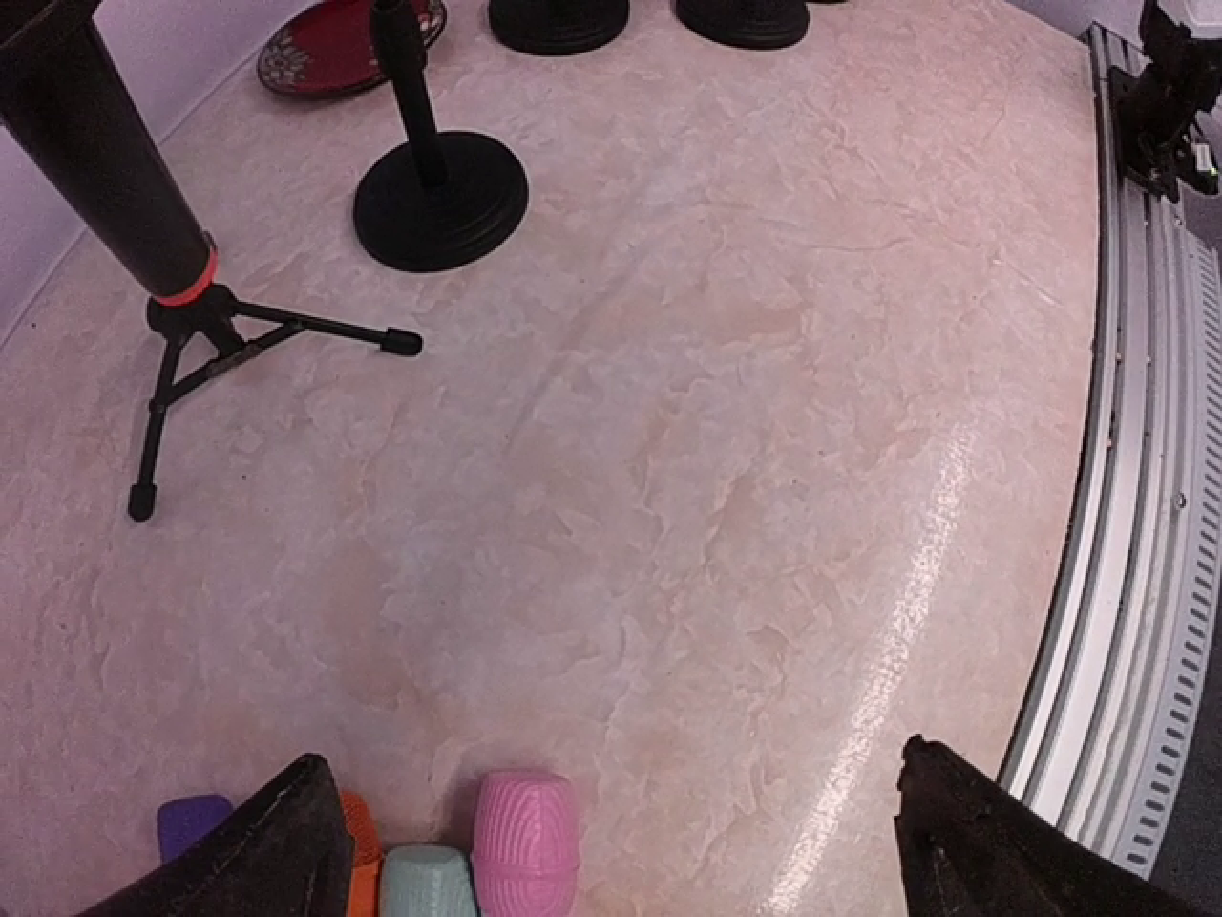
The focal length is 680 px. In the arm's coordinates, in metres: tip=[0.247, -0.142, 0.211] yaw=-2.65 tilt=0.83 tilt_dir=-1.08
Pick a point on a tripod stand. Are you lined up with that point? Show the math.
Tripod stand: at (73, 142)
Going straight down, the gripper lands at: (619, 742)
Offset right in the image ≈ -0.150 m
Offset up in the image ≈ 0.146 m
Image right, in the arm's axes = (cos(yaw), sin(yaw)) = (cos(-2.65), sin(-2.65)) = (-0.882, -0.472)
Image up, in the arm's axes = (-sin(yaw), cos(yaw)) = (0.472, -0.882)
Move = offset right × image right + offset up × image up = -0.150 × (-0.882, -0.472) + 0.146 × (0.472, -0.882) = (0.201, -0.058) m
Goal = tip + move = (0.247, -0.142) + (0.201, -0.058) = (0.448, -0.200) m
Distance to move = √(0.201² + (-0.058)²) = 0.209 m
Lined up (within 0.02 m)? 0.209 ≥ 0.02, so no
